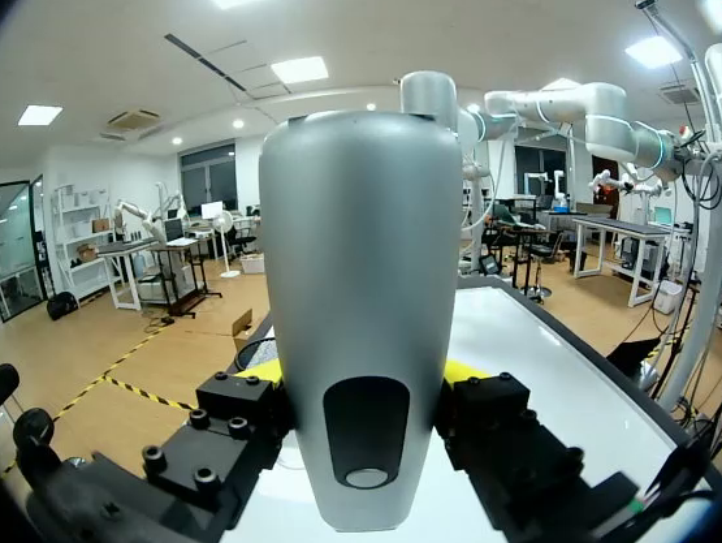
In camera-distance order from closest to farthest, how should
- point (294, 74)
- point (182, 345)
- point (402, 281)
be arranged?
point (402, 281), point (182, 345), point (294, 74)

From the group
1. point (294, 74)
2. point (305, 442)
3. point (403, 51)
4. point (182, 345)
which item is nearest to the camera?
point (305, 442)

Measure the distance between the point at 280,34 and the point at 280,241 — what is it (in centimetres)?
279.7

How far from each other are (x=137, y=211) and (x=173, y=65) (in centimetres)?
159.2

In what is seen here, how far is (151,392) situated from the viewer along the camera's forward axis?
126.6 cm

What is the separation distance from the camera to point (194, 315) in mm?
2411

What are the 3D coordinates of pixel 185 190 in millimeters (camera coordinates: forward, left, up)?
(5315, 4142, 1839)

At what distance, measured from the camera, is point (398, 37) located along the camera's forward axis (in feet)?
6.43

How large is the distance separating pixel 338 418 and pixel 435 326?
0.04 m

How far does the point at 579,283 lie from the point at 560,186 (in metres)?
2.45

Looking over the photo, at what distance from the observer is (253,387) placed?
7.9cm

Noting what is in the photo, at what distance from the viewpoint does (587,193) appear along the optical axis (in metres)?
4.54

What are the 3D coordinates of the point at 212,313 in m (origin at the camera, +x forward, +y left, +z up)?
(2.504, 1.513, -0.439)

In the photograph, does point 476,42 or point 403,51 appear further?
point 403,51

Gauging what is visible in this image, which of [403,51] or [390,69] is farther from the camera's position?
[390,69]

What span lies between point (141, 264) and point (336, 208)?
558.8cm

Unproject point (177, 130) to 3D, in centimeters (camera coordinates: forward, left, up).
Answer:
(356.7, 324.6, 241.1)

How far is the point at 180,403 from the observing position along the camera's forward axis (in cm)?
124.1

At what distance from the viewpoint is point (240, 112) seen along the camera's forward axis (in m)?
3.54

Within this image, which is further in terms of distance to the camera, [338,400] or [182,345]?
[182,345]

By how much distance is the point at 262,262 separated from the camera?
12.557ft

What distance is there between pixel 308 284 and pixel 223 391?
0.05 m

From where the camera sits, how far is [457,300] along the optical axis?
66.3 centimetres
